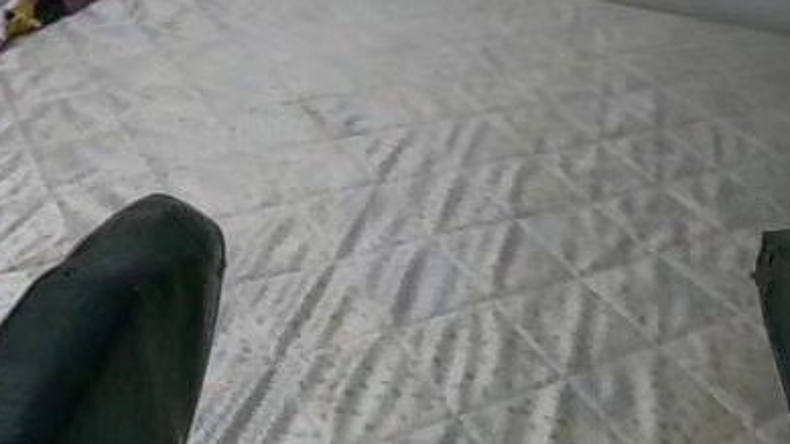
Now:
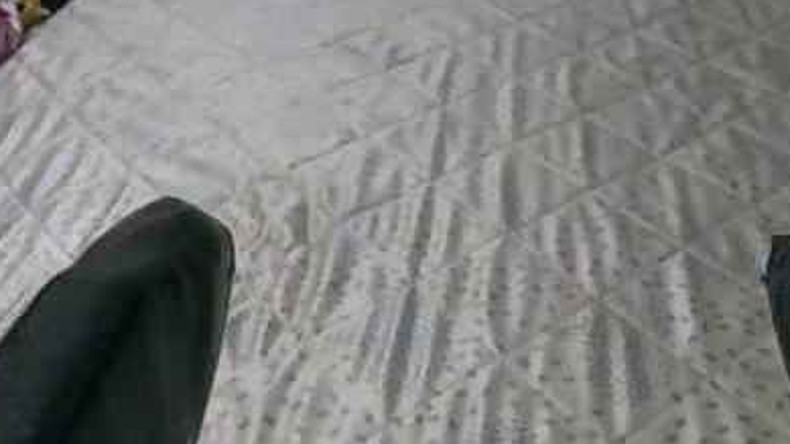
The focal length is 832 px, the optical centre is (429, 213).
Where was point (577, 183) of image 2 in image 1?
[482, 289]
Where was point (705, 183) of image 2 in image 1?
[613, 313]
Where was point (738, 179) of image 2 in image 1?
[648, 315]
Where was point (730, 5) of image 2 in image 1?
[705, 132]
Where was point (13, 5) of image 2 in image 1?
[2, 12]
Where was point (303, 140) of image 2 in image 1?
[227, 195]
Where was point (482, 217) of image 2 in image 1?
[370, 306]
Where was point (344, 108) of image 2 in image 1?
[279, 170]
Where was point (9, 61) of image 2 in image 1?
out of view
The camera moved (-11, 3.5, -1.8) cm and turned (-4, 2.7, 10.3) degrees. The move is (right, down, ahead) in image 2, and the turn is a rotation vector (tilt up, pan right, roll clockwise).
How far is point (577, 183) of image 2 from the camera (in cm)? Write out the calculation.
In image 1: (482, 289)
Lens distortion: small
Corrected for the turn = (482, 289) rotated by (4, -2.7, -10.3) degrees = (450, 224)
Parallax in x = 450 − 577 = -127 px
Pixels from centre = 450 − 429 = 21 px
Depth = (focal length × move right − pixels from centre × move ahead) / parallax = (832 × (-11) − 21 × (-1.8)) / (-127) = (-9152 − (-37.8)) / (-127) = -9114.2 / (-127) = 71.8 cm
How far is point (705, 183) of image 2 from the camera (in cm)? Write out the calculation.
In image 1: (613, 313)
Lens distortion: small
Corrected for the turn = (613, 313) rotated by (4, -2.7, -10.3) degrees = (581, 224)
Parallax in x = 581 − 705 = -124 px
Pixels from centre = 581 − 429 = 152 px
Depth = (focal length × move right − pixels from centre × move ahead) / parallax = (832 × (-11) − 152 × (-1.8)) / (-124) = (-9152 − (-273.6)) / (-124) = -8878.4 / (-124) = 71.6 cm
